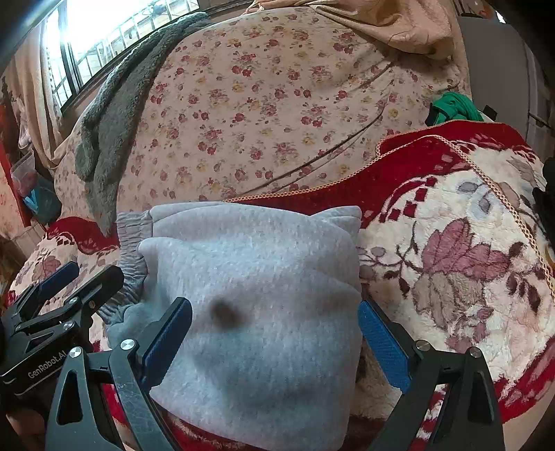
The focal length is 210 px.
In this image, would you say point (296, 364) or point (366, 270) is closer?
point (296, 364)

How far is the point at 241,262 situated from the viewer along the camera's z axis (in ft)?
0.520

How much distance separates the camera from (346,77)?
1.282 ft

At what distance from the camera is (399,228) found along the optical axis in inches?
11.99

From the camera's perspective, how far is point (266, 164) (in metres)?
0.459

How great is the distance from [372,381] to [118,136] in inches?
30.86

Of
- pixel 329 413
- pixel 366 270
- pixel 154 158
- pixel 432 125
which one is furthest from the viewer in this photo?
pixel 154 158

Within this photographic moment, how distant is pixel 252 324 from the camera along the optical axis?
137 millimetres

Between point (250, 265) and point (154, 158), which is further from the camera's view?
point (154, 158)

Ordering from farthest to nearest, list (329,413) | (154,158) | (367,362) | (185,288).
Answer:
(154,158), (367,362), (185,288), (329,413)

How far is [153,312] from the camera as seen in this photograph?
0.560 ft

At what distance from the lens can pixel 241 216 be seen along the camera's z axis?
0.191m

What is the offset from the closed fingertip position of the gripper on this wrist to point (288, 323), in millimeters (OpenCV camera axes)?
(8, 21, 9)

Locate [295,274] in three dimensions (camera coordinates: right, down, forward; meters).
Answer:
(0.015, 0.026, 0.153)

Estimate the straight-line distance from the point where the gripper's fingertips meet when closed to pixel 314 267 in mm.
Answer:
47

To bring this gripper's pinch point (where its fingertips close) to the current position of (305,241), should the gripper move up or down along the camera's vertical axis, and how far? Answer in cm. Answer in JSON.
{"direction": "up", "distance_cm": 3.5}

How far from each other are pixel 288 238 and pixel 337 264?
4.6 centimetres

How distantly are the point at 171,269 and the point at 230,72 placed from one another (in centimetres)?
50.4

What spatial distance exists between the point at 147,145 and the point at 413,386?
69.2cm

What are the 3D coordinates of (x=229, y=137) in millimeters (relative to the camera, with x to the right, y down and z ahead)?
(-108, -243, 464)

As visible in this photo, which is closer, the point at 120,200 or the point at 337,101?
the point at 337,101

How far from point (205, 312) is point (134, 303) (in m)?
0.104

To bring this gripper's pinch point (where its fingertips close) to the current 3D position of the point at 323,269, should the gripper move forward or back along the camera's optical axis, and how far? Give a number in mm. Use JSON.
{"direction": "forward", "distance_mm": 35}

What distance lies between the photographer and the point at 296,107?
439 mm

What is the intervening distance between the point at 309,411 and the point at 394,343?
82 mm

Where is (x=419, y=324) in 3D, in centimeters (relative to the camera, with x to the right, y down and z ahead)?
(17.8, 10.5, 20.2)

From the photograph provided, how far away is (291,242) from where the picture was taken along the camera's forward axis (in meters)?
0.173
